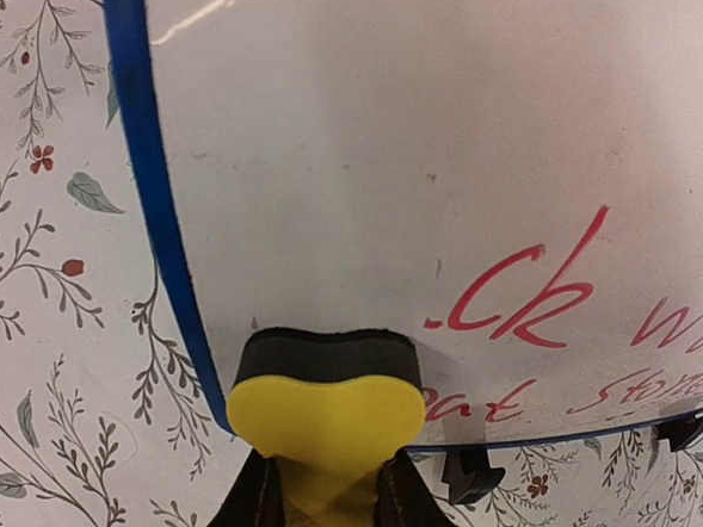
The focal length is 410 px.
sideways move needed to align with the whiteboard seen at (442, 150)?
1.5 cm to the right
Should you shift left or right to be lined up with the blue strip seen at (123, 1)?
left
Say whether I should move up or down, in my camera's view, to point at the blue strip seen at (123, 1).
up
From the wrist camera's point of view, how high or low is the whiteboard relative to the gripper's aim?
7.6 cm up
